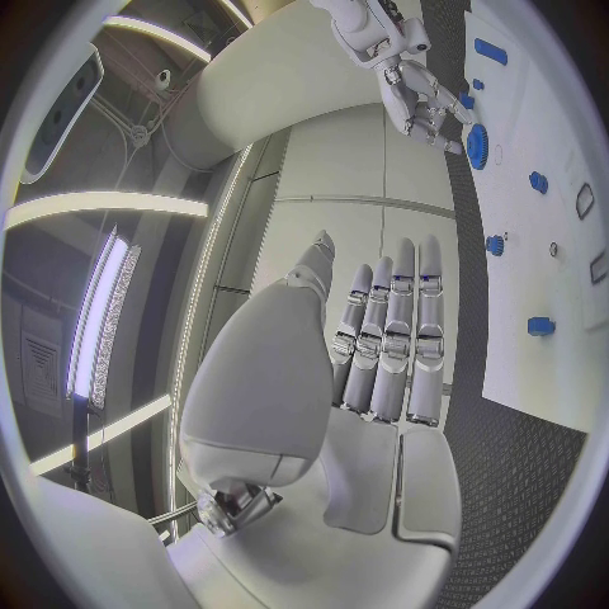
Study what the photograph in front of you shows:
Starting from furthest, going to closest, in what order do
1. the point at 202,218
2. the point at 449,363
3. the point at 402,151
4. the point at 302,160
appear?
the point at 202,218 → the point at 302,160 → the point at 402,151 → the point at 449,363

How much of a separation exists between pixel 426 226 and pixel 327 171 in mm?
718

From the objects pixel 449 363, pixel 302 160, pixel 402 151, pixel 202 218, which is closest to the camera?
pixel 449 363

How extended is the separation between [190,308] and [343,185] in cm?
152.4

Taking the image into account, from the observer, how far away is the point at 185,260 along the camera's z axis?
4.696 feet

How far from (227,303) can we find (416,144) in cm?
193.5

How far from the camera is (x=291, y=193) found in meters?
1.163

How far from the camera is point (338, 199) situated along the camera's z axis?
100.5cm

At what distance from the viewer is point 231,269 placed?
1673 millimetres

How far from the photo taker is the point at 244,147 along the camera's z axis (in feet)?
4.641

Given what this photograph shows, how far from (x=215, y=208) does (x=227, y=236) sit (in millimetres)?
306

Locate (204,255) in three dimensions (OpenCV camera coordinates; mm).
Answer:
(-985, -402, 1446)

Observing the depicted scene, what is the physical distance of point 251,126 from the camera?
46.31 inches

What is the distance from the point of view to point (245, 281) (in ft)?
5.139

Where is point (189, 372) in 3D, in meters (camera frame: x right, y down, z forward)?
(-1.228, 0.533, 1.496)

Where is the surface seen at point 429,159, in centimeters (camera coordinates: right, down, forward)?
(78.5, -77.2, 78.7)

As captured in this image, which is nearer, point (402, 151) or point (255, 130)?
point (402, 151)

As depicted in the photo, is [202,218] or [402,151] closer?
[402,151]

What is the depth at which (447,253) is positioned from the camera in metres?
0.717

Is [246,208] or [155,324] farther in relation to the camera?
[246,208]

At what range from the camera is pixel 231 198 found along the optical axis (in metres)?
1.629

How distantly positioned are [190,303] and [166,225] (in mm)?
764

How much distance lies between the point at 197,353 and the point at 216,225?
107.9 cm
